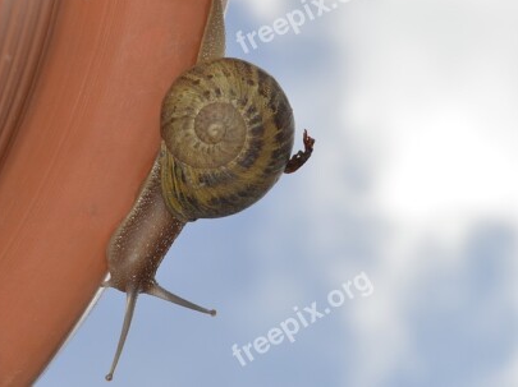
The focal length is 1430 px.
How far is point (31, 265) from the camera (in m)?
0.232
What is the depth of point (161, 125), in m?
0.234
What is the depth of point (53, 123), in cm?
23.5
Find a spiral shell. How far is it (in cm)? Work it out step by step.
Position in the image: (223, 138)
Edge pixels: (196, 219), (247, 63)
Apparent size = √((247 - 196)² + (219 - 63)²) = 164 px
Actual size ≈ 2.7 cm
Depth = focal length × actual size / apparent size = 1430 × 2.7 / 164 = 23.5 cm
